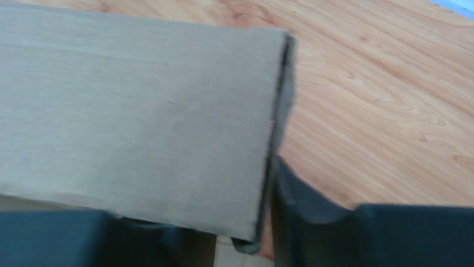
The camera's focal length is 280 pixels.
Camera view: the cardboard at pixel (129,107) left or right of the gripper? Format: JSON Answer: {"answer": "left"}
